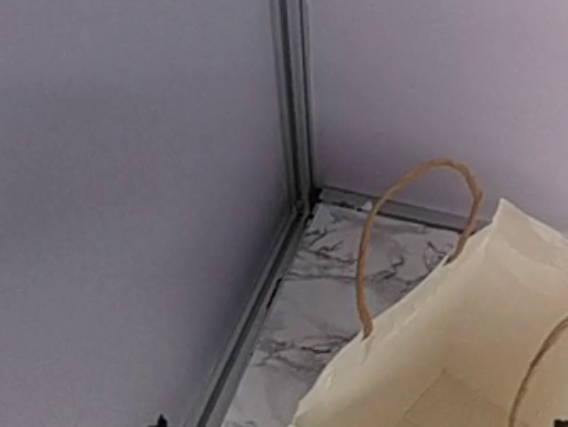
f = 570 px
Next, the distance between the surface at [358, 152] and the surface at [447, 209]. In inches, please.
Roughly 5.5 in.

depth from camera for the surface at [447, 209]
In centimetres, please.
Estimated at 71.5 cm.

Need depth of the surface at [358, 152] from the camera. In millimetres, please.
It's roughly 697 mm from the lens.

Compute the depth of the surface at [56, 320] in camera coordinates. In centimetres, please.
Depth: 35.3 cm.

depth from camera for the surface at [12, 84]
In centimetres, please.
Roughly 27.0 cm.

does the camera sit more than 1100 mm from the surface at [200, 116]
No

